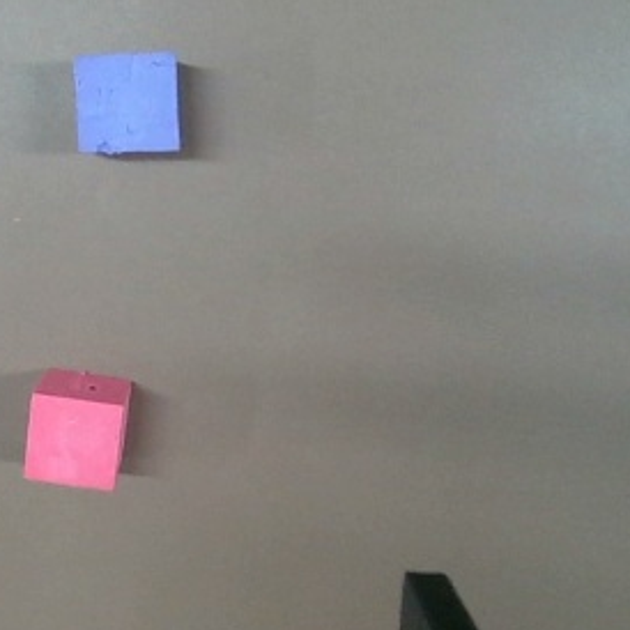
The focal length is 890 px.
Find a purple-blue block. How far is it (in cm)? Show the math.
Location: (125, 90)
Edge pixels: (76, 107), (177, 101)
Apparent size = sqrt((177 - 76)^2 + (107 - 101)^2) = 101 px
Physical size: about 6.1 cm
Distance = focal length * physical size / apparent size = 890 * 6.1 / 101 = 53.8 cm
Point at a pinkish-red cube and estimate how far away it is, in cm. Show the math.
Location: (79, 408)
Edge pixels: (69, 483), (84, 374)
Apparent size = sqrt((84 - 69)^2 + (483 - 374)^2) = 110 px
Physical size: about 7.4 cm
Distance = focal length * physical size / apparent size = 890 * 7.4 / 110 = 59.9 cm
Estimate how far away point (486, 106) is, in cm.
59.7
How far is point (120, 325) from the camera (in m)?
0.624
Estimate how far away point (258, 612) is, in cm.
65.8
